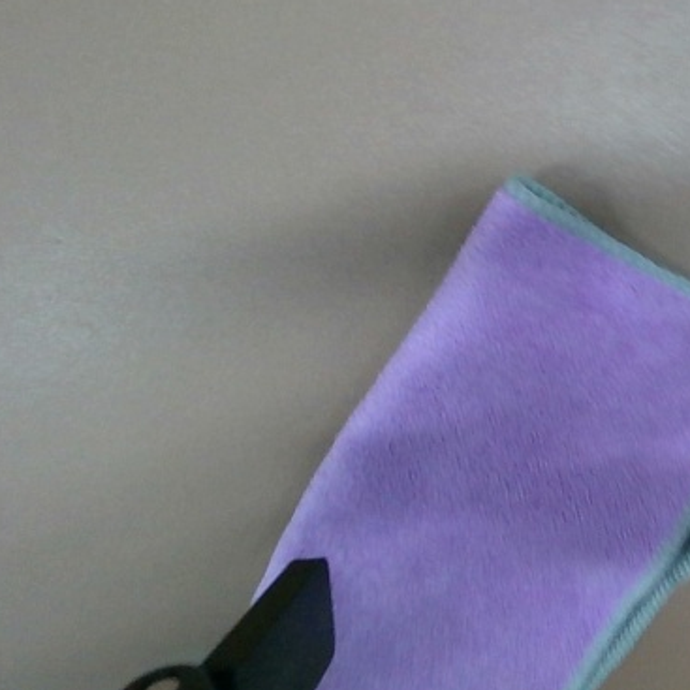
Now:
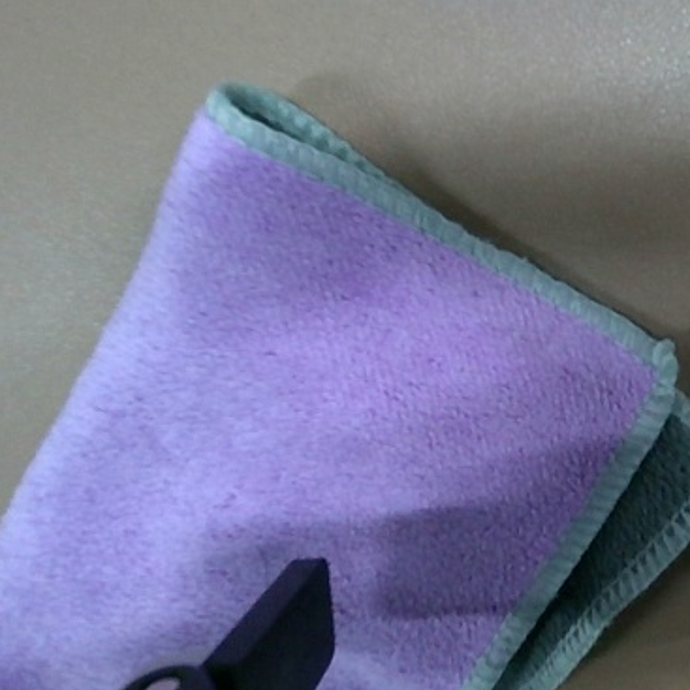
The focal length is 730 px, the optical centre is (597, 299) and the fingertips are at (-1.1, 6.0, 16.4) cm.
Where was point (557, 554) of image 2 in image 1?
out of view
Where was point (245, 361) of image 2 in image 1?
[516, 351]
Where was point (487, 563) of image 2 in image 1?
[667, 478]
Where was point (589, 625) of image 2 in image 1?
out of view
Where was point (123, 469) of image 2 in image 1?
[416, 428]
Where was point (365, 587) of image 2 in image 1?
[581, 502]
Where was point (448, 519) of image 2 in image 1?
[639, 451]
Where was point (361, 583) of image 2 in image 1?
[578, 499]
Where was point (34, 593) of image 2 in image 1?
[343, 518]
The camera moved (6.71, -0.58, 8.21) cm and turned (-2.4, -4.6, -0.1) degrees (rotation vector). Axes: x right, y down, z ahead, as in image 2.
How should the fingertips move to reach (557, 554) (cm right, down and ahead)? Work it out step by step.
Match in image 1: out of view, so can't triangulate
Estimated depth: about 15.0 cm
Right of the camera = (x - centre x) * depth / focal length = (557 - 597) * 15.0 / 730 = -0.8 cm
Down from the camera = (y - centre y) * depth / focal length = (554 - 299) * 15.0 / 730 = 5.2 cm
Offset = (right, down, depth) - fingertips = (-0.8, 5.2, 15.0) - (-1.1, 6.0, 16.4) = (0.3, -0.8, -1.4) cm
If I closed now, would that point be between the fingertips? yes
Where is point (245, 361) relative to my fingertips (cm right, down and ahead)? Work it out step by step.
Match in image 1: (516, 351)
Lens distortion: small
Without the rotation = (516, 351) rotated by (2.4, 4.6, 0.1) degrees = (575, 320)
Shift in x = 575 - 245 = 330 px
Pixels from centre = 575 - 597 = -22 px
Depth = (focal length * move right - pixels from centre * move ahead) / shift = (730 * 6.71 - (-22) * 8.21) / 330 = (4898.3 - (-180.62)) / 330 = 5078.92 / 330 = 15.4 cm
Right of the camera = (x - centre x) * depth / focal length = (245 - 597) * 15.4 / 730 = -7.4 cm
Down from the camera = (y - centre y) * depth / focal length = (361 - 299) * 15.4 / 730 = 1.3 cm
Offset = (right, down, depth) - fingertips = (-7.4, 1.3, 15.4) - (-1.1, 6.0, 16.4) = (-6.3, -4.7, -1.0) cm
If I closed now, would that point be between the fingertips? no
